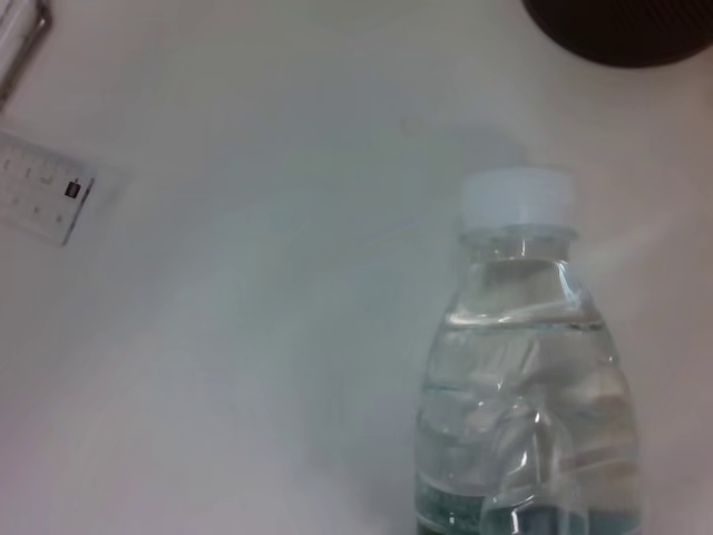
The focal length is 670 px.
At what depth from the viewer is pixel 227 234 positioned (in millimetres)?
239

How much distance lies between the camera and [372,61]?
0.238 m

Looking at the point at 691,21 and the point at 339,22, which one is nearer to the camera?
the point at 691,21

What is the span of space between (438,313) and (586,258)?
0.051 m

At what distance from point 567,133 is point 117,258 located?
6.39 inches

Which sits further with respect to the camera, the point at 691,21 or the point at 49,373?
the point at 49,373

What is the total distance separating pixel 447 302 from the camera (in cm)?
22.4

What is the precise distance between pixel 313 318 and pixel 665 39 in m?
0.144

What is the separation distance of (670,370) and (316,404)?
113 mm

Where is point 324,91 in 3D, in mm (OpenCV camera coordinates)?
(-14, -63, 240)

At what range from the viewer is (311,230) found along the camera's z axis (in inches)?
9.23

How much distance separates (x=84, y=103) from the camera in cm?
25.4

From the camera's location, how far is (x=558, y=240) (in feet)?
0.719

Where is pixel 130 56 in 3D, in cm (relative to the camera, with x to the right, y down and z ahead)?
(-8.7, -7.9, 25.3)

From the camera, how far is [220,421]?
231 millimetres

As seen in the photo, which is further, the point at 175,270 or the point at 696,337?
the point at 175,270

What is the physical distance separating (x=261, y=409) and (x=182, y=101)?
0.115 metres

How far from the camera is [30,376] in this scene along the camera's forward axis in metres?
0.243

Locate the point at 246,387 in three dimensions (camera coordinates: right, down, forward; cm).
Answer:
(-4.0, 4.0, 23.1)

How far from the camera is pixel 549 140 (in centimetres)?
22.6

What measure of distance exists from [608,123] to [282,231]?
11.5cm
